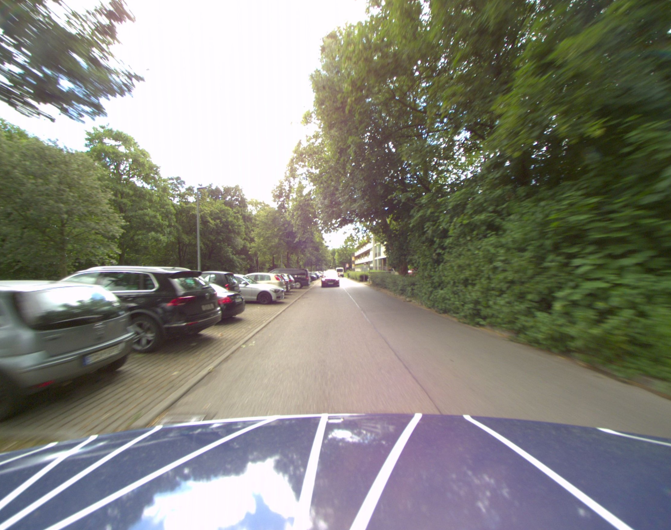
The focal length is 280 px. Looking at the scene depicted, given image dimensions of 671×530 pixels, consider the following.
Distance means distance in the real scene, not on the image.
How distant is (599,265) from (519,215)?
1.89m

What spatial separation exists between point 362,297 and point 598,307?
12.3 m

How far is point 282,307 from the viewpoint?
41.9 ft

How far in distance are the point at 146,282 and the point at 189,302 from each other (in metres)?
0.88

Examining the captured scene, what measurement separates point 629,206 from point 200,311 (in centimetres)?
760

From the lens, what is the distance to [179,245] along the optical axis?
32.0 m

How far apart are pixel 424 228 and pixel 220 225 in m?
28.9

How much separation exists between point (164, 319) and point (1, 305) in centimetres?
223

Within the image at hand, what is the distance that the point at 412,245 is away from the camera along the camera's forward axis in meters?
10.7

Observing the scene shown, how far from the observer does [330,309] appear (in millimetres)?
11946

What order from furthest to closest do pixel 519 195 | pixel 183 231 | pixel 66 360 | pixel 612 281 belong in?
pixel 183 231 → pixel 519 195 → pixel 612 281 → pixel 66 360

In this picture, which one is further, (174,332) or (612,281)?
(174,332)

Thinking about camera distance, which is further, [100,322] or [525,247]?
[525,247]

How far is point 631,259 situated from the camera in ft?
12.6

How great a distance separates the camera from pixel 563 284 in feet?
14.7

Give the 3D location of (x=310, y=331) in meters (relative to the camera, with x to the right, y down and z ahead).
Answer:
(-0.73, 1.88, 7.68)

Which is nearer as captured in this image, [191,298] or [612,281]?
[612,281]

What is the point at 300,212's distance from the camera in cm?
1995

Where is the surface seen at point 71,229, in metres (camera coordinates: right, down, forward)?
(-14.94, -1.99, 15.08)

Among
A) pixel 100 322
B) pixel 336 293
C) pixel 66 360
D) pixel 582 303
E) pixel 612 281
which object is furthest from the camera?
pixel 336 293

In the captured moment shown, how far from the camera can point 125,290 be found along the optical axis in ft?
16.6

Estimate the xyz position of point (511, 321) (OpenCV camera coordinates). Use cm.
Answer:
(328, 108, 531)

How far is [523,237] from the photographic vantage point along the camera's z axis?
16.5 ft
